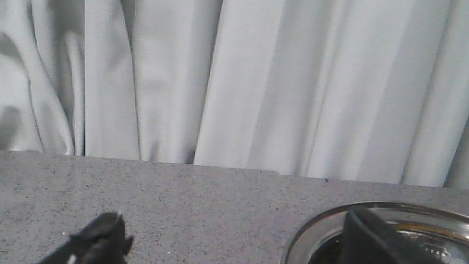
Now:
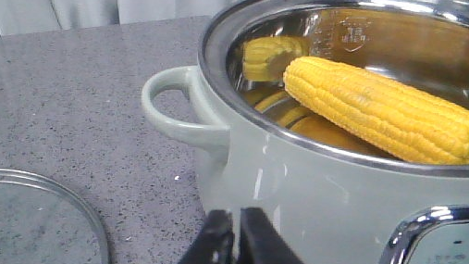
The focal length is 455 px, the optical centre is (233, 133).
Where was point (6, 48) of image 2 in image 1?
[88, 171]
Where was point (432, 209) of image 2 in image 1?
out of view
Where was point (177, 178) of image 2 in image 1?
out of view
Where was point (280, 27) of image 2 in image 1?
hidden
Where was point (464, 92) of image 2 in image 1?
out of view
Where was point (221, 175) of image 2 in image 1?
out of view
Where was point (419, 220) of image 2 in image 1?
out of view
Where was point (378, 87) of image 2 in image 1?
out of view
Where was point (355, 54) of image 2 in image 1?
out of view
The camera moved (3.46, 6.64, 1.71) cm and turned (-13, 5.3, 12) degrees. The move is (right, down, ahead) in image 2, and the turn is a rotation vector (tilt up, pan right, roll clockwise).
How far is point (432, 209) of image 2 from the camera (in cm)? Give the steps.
Same point in image 1: out of view, so can't triangulate
Estimated depth ≈ 19.8 cm
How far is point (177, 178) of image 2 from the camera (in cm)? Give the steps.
Same point in image 1: out of view, so can't triangulate
Estimated depth ≈ 39.1 cm
